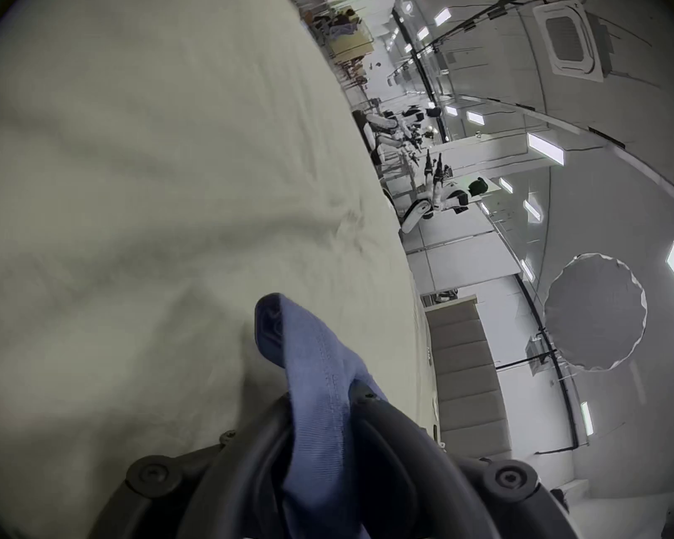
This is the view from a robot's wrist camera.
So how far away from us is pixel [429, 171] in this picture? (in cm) 248.5 centimeters.
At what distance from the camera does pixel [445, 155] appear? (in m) 5.286 meters.
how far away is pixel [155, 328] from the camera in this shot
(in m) 0.072 meters.
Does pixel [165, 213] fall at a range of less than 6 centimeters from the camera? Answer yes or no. No.
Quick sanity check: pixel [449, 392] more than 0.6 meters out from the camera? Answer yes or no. Yes.
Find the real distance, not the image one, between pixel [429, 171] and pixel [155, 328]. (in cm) 291.6 centimeters.
